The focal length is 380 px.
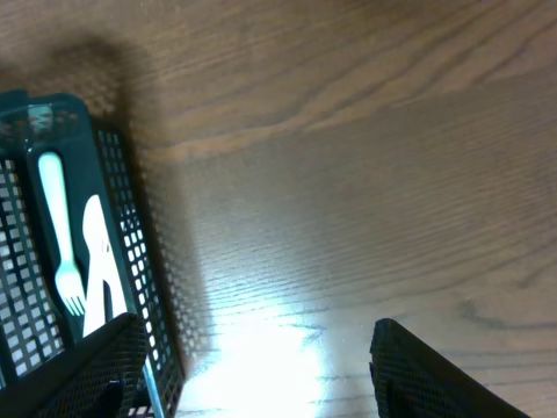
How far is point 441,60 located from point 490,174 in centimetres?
10.4

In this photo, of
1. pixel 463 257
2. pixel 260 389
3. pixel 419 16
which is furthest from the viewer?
pixel 260 389

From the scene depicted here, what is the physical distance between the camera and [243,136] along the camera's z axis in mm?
334

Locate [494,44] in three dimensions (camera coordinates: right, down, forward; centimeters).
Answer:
(17.6, -13.4, 31.5)

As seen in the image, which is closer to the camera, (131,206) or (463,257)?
(131,206)

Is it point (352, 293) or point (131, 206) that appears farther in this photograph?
point (352, 293)

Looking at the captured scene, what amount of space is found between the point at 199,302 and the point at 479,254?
0.841 ft

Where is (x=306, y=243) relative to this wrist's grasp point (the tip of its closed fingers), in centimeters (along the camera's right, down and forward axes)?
(3.1, -0.3, 24.9)

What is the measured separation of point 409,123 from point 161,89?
0.218m

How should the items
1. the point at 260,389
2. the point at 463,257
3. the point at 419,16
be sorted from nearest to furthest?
the point at 419,16, the point at 463,257, the point at 260,389

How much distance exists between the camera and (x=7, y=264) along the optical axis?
0.990ft

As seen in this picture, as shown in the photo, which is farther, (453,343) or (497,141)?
(453,343)

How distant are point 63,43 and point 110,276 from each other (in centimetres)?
21.9

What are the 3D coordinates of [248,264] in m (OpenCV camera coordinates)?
(-0.028, 0.051, 0.349)

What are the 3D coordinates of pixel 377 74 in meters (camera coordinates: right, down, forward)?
(0.083, -0.113, 0.322)

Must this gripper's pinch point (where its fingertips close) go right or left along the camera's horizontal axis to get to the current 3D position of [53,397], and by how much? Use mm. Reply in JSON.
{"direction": "left", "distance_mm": 28}

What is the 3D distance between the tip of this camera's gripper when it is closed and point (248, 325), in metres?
0.274

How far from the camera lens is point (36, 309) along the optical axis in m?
0.326

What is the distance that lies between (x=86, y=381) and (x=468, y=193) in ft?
1.096

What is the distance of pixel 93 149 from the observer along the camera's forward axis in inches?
10.31

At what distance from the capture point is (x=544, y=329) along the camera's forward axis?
0.342 metres

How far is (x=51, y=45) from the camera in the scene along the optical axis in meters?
0.332

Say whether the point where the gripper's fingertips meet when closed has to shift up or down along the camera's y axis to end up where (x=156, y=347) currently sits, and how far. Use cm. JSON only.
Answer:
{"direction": "down", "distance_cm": 8.1}

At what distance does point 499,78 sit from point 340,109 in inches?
5.14

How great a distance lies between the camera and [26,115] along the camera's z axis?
26.2 cm

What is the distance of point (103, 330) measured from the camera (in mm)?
77

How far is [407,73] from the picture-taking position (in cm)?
32.1
